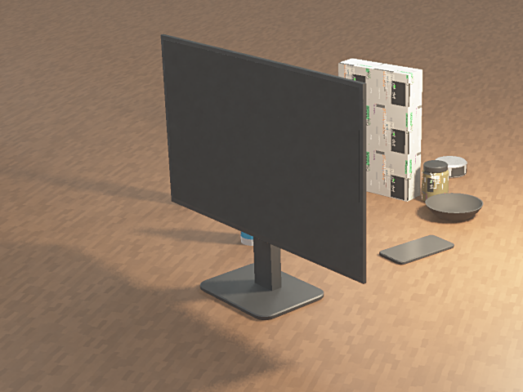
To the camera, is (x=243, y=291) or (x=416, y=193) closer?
(x=243, y=291)

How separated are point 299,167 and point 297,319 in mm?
300

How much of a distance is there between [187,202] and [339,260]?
470 millimetres

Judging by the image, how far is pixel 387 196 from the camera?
8.955ft

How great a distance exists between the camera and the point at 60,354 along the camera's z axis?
2.016 metres

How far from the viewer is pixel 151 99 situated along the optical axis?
3679 millimetres

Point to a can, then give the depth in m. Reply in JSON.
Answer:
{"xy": [455, 166], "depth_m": 2.830}

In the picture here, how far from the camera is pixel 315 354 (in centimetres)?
198.5

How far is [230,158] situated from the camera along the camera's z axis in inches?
86.61

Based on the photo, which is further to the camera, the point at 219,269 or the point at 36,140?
the point at 36,140

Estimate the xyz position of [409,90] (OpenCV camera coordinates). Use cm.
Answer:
(34.5, -24.8, 259.9)

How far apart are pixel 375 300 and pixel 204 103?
1.702 ft

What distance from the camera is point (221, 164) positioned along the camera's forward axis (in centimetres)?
222.9

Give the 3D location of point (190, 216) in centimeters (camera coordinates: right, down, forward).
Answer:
(-16.9, 5.0, 264.7)

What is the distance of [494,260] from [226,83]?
692mm

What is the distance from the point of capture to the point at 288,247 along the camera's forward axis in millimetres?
2123

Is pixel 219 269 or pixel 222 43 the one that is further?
pixel 222 43

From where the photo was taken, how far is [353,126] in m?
1.895

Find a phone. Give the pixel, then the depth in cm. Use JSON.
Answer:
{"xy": [416, 249], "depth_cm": 239.5}
